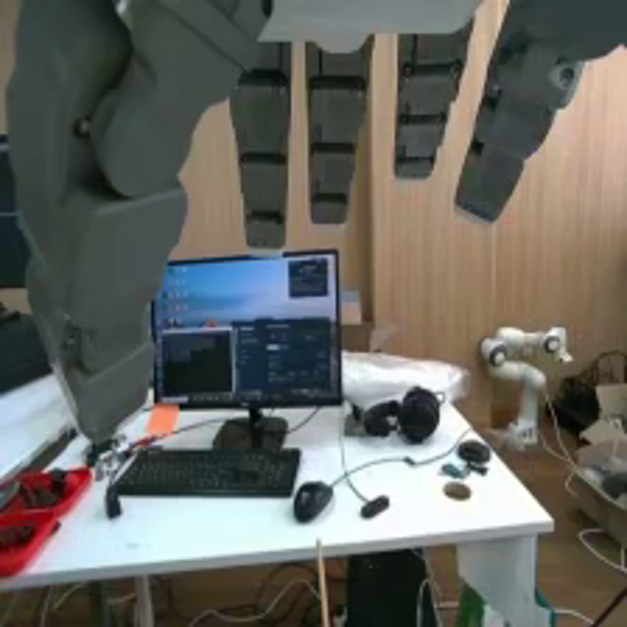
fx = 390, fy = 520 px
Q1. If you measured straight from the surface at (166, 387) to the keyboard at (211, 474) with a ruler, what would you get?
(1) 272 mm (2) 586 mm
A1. (1)

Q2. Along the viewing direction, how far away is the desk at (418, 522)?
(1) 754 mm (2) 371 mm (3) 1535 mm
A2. (1)

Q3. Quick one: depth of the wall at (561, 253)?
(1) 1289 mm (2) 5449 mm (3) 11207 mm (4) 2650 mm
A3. (4)

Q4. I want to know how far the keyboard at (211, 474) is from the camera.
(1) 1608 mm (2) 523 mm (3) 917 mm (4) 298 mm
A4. (3)

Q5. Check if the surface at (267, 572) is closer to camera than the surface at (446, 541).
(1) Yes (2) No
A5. (2)

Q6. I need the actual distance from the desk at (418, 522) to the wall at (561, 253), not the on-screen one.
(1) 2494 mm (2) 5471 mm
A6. (1)

